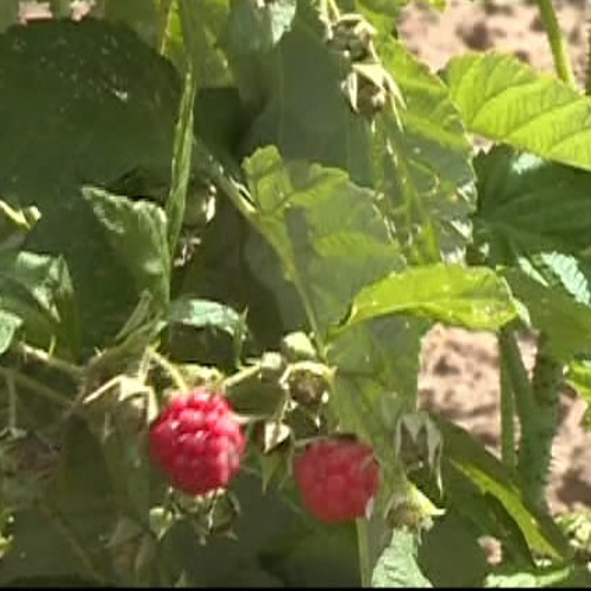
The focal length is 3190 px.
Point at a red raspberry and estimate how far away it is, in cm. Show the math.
Location: (197, 442)
Edge pixels: (193, 391), (201, 492)
Size in pixels = √((201 − 193)² + (492 − 391)²) = 101 px
Actual size ≈ 1.9 cm
Distance from the camera = focal length × actual size / size in pixels = 3190 × 1.9 / 101 = 60.0 cm
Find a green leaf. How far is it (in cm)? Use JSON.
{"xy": [28, 112], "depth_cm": 68.1}
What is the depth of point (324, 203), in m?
0.64
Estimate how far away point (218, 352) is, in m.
0.67
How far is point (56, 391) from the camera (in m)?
0.66
